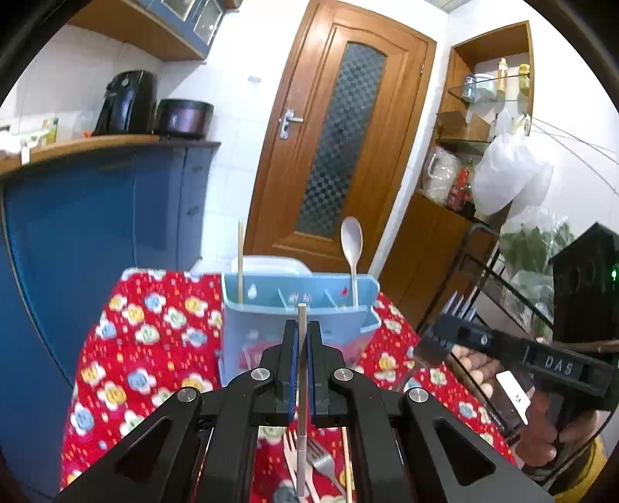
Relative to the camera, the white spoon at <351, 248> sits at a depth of 306 mm.
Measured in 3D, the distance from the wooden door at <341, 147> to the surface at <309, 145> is 187 mm.
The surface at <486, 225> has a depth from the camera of 760 mm.
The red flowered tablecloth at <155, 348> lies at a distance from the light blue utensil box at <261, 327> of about 187 mm.
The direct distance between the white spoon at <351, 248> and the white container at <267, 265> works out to 164 mm.
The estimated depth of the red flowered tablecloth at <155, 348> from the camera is 272 mm.
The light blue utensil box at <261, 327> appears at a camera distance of 214 mm.
